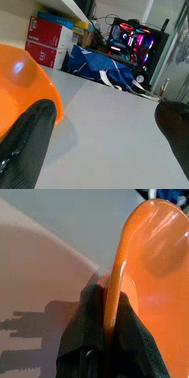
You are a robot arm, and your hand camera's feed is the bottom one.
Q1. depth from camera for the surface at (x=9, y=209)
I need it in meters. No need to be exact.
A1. approx. 0.17 m

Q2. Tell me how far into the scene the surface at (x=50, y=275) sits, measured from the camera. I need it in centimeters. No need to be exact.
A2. approx. 16 cm

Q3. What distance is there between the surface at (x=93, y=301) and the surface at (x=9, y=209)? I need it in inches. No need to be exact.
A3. approx. 6 in

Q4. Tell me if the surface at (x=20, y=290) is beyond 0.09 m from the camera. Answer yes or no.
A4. yes

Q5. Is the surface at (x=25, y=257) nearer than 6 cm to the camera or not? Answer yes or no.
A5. no

